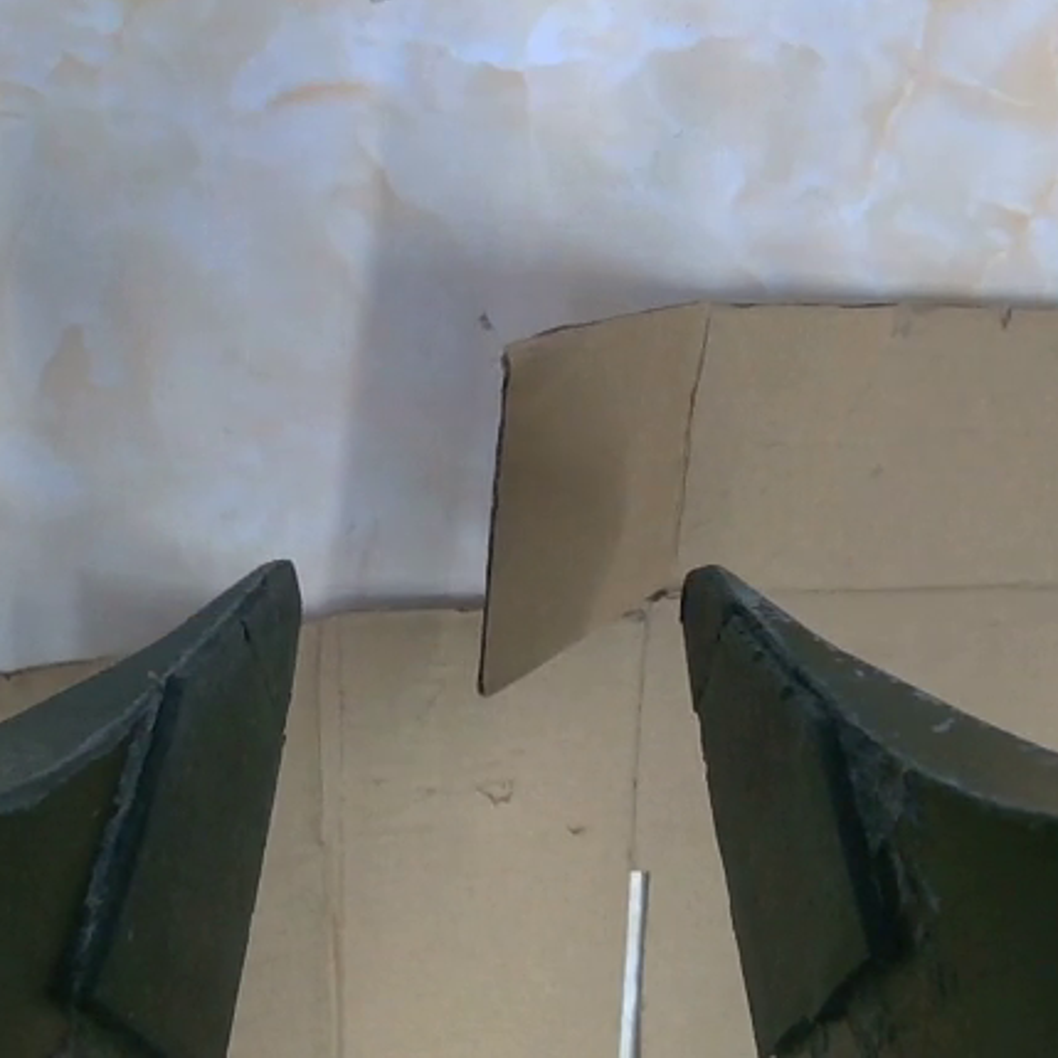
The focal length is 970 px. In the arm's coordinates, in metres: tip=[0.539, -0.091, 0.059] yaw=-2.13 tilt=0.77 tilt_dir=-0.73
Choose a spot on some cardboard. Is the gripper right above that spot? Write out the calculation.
Cardboard: pixel (805, 447)
Where the gripper would land: (492, 576)
Offset right in the picture ≈ 0.068 m
Offset up in the picture ≈ 0.018 m
Picture right, in the arm's axes = (cos(yaw), sin(yaw)) = (cos(-2.13), sin(-2.13)) = (-0.531, -0.848)
Picture up, in the arm's axes = (-sin(yaw), cos(yaw)) = (0.848, -0.531)
Move = offset right × picture right + offset up × picture up = 0.068 × (-0.531, -0.848) + 0.018 × (0.848, -0.531) = (-0.021, -0.067) m
Goal = tip + move = (0.539, -0.091) + (-0.021, -0.067) = (0.518, -0.158) m
Distance to move = √((-0.021)² + (-0.067)²) = 0.070 m
Lined up (within 0.02 m)? 0.070 ≥ 0.02, so no
